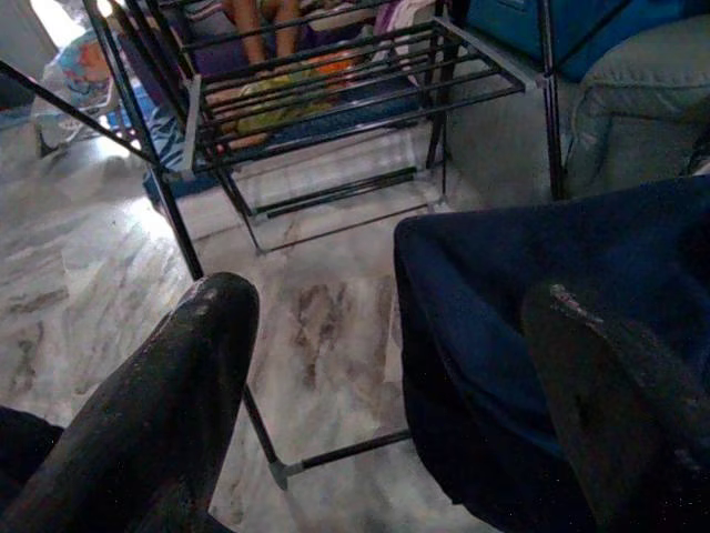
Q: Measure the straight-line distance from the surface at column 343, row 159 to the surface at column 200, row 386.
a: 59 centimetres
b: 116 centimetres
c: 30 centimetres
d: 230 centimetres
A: b
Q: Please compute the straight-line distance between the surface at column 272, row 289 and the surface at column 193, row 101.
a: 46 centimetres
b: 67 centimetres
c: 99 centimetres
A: a
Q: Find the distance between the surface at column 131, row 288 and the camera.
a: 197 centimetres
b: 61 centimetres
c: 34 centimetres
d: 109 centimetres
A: d
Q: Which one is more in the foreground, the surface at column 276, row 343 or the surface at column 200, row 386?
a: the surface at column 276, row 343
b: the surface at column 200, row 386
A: b
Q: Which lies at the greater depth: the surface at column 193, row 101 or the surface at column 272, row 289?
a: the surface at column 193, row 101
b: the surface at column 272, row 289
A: b
